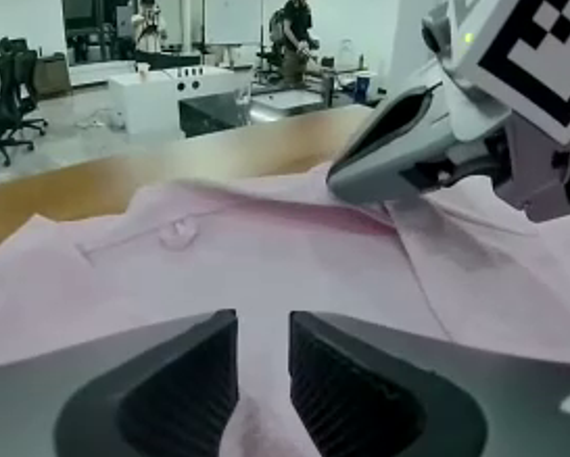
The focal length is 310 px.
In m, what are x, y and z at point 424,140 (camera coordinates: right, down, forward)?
(0.073, -0.043, 0.153)

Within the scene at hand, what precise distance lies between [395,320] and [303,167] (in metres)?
0.206

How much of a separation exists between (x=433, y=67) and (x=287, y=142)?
0.247 metres

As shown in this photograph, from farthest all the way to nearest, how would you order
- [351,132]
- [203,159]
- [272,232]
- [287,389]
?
[351,132] > [203,159] > [272,232] > [287,389]

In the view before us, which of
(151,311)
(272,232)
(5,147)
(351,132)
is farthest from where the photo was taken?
(5,147)

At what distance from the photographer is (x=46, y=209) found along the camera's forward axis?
9.53 inches

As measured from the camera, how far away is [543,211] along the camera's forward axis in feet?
0.554

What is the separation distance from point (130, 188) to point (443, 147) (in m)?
0.267

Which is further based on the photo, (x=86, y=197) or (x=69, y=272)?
(x=86, y=197)

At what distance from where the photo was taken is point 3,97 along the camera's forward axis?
217.5 cm

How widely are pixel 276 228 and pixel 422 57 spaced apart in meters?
1.959

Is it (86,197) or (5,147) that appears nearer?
(86,197)

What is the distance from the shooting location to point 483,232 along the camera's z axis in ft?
0.823

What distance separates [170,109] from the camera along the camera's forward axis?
3341 millimetres

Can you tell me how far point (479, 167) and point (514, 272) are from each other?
0.114 m

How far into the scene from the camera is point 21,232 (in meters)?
0.183

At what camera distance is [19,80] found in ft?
7.885

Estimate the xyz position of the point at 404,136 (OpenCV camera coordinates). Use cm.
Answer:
(6.8, -5.0, 16.9)

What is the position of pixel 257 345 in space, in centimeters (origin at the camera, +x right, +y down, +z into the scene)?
(-1.4, 6.3, 16.9)

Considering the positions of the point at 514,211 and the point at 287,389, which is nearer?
the point at 287,389

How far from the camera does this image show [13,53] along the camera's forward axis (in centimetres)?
209.9

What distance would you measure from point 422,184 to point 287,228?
0.371 feet

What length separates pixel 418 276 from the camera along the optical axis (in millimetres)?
217
